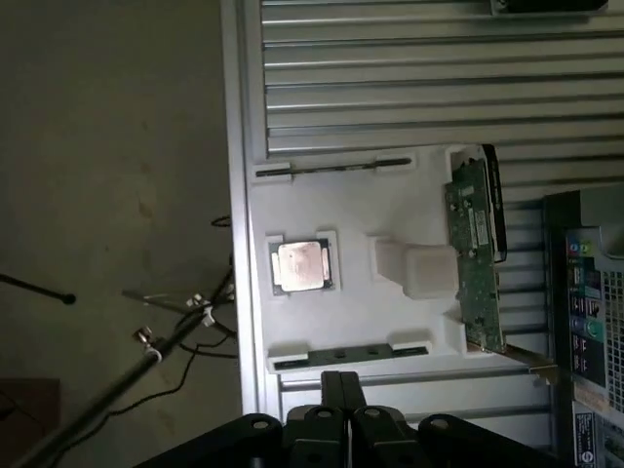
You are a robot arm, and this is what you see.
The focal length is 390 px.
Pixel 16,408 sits 1.16 m from the camera.
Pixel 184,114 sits 1.20 m from the camera.
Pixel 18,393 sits 1.17 m from the camera.
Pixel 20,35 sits 1.20 m from the camera.
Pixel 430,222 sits 0.35 m from the camera.
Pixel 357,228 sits 0.35 m from the camera.
